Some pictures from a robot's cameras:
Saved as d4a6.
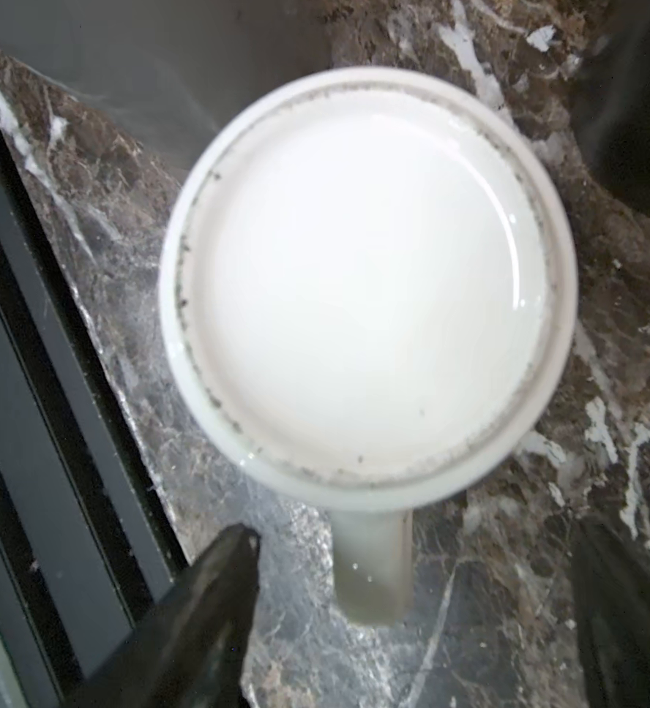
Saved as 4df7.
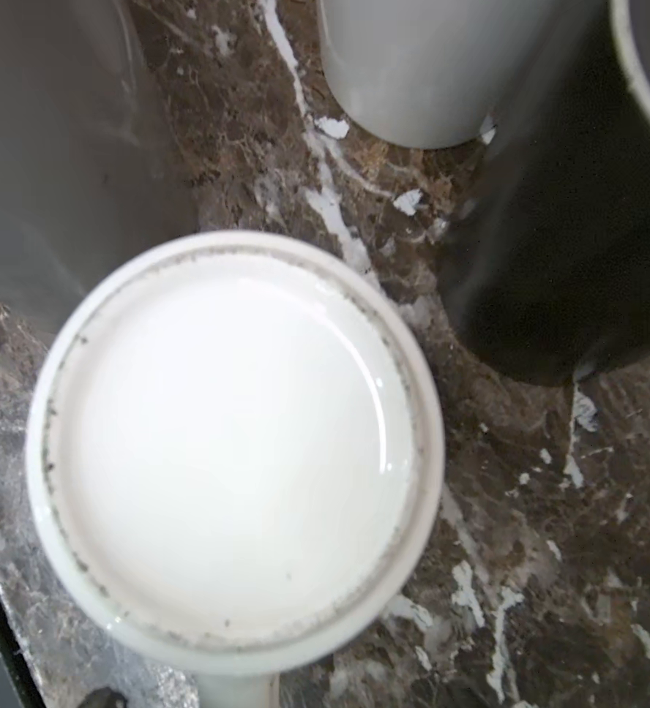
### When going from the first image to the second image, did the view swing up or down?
up

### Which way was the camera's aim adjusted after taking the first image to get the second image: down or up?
up

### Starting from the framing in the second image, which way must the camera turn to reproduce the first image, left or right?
left

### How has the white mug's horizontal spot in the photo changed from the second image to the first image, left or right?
right

